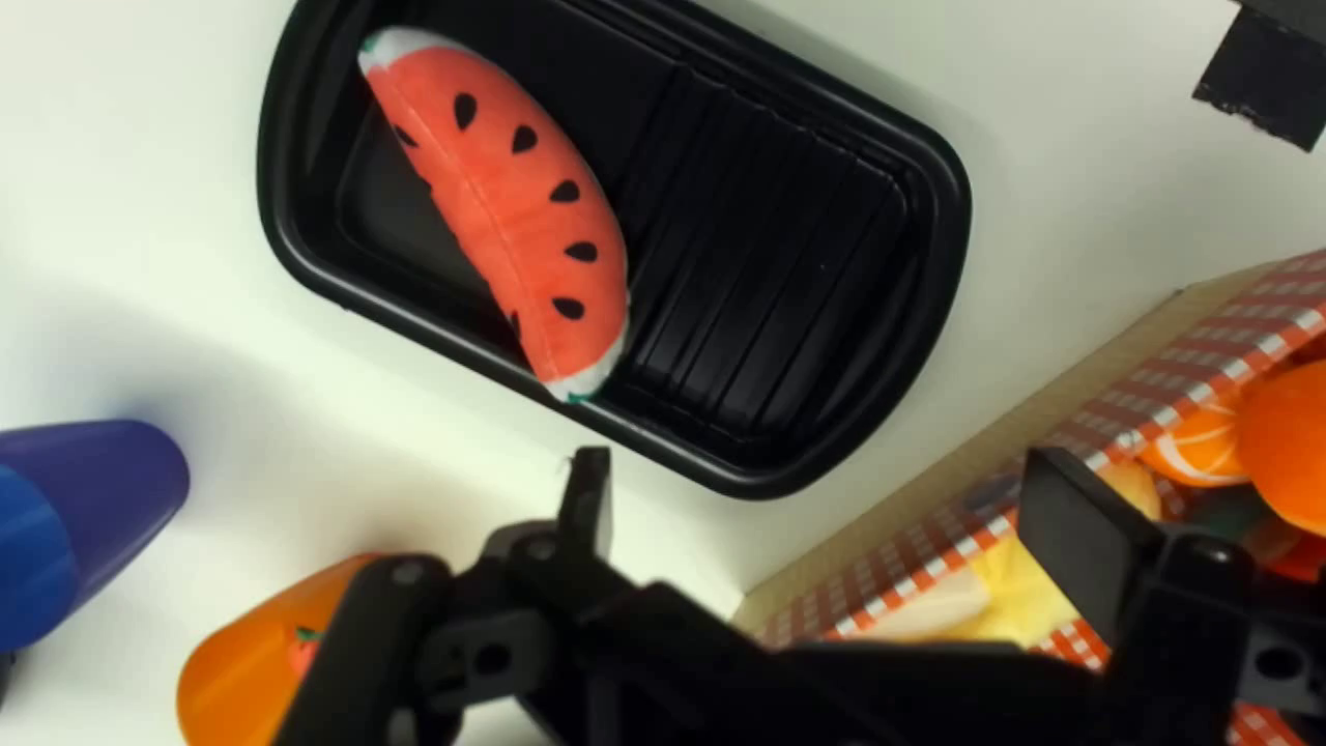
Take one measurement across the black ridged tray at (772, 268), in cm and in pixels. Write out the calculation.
Real span ≈ 25.9 cm
Opposite edges: (282, 38), (927, 357)
Span in pixels = √((927 − 282)² + (357 − 38)²) = 720 px
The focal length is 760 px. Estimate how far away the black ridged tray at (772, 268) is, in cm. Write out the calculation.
Distance from the camera = focal length × real span / span in pixels = 760 × 25.9 / 720 = 27.3 cm
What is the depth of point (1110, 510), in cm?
12.9
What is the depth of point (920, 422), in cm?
31.6
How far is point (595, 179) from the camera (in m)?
0.28
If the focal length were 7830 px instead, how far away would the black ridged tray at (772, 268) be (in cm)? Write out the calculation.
Distance from the camera = focal length × real span / span in pixels = 7830 × 25.9 / 720 = 281.7 cm
